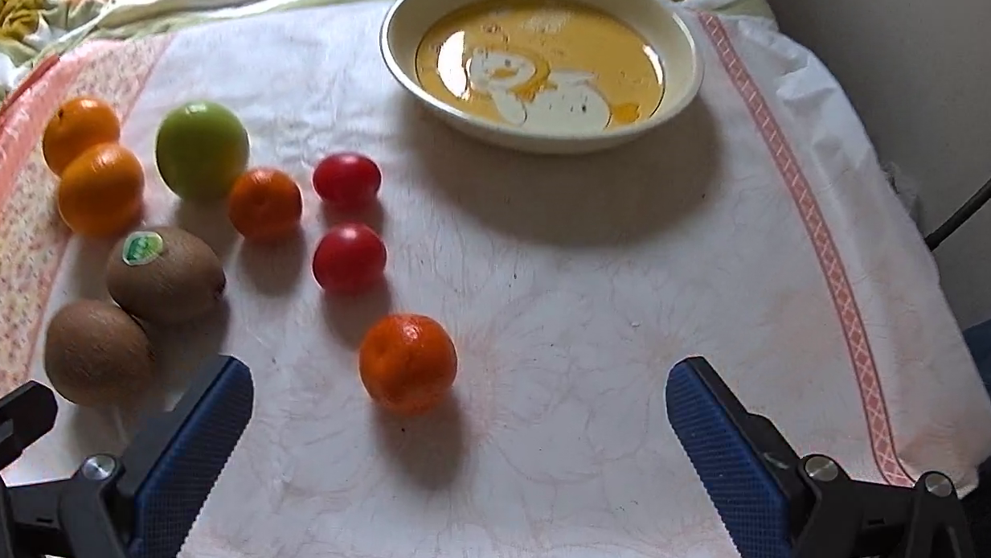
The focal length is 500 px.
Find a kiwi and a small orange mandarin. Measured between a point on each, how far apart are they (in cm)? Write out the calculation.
Kiwi: at (163, 272), depth ≈ 19.0 cm
Small orange mandarin: at (408, 352), depth ≈ 17.0 cm
Gap across the image ≈ 11.5 cm
Depth gap = 19.0 - 17.0 = 2.0 cm
Distance = √(gap across the image² + depth gap²) = √(11.5² + 2.0²) = 11.7 cm
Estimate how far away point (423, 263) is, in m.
0.23
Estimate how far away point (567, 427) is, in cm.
18.2
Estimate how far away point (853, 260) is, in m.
0.21
